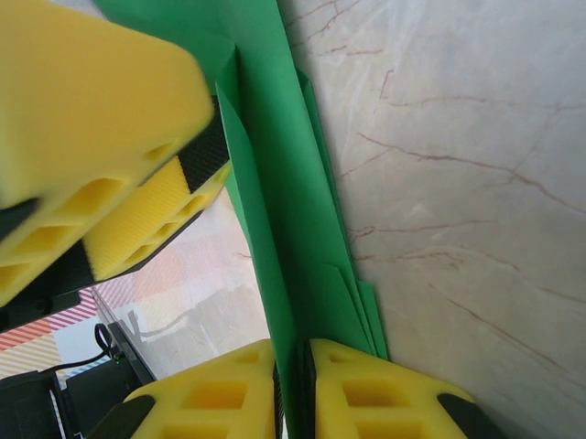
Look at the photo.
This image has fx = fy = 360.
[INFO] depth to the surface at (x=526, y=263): 5 centimetres
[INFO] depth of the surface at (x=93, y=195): 7 centimetres
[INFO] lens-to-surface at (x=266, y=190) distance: 9 centimetres
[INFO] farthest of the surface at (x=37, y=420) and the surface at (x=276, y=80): The surface at (x=37, y=420)
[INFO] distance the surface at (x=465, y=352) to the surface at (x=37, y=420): 39 centimetres
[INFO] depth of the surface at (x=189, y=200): 10 centimetres
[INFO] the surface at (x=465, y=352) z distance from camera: 6 centimetres
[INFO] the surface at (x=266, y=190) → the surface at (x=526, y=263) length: 6 centimetres
